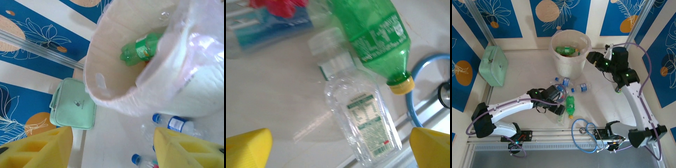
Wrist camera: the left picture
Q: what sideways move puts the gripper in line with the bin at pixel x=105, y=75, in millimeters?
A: 20 millimeters to the left
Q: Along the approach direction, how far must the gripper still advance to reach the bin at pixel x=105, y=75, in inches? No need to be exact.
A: 11 inches
